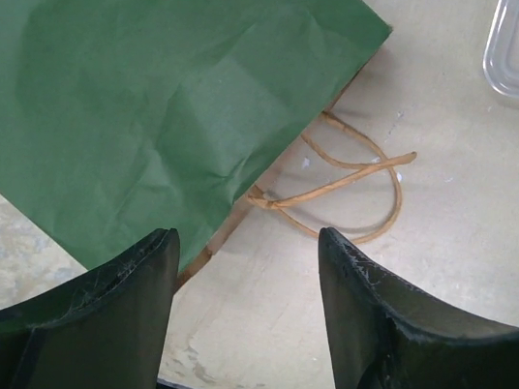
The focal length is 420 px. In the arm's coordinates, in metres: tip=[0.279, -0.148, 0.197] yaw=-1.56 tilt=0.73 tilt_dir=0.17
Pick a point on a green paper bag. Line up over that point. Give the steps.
Green paper bag: at (94, 76)
Going straight down, the gripper lands at: (291, 170)
Offset right in the image ~ -0.092 m
Offset up in the image ~ 0.062 m
Image right, in the arm's axes = (cos(yaw), sin(yaw)) = (cos(-1.56), sin(-1.56)) = (0.011, -1.000)
Image up, in the arm's axes = (-sin(yaw), cos(yaw)) = (1.000, 0.011)
Move = offset right * image right + offset up * image up = -0.092 * (0.011, -1.000) + 0.062 * (1.000, 0.011) = (0.061, 0.093) m
New position = tip + move = (0.279, -0.148) + (0.061, 0.093) = (0.340, -0.055) m
Distance to move = sqrt(0.061**2 + 0.093**2) = 0.111 m
Already lined up (within 0.02 m)? 0.111 >= 0.02, so no
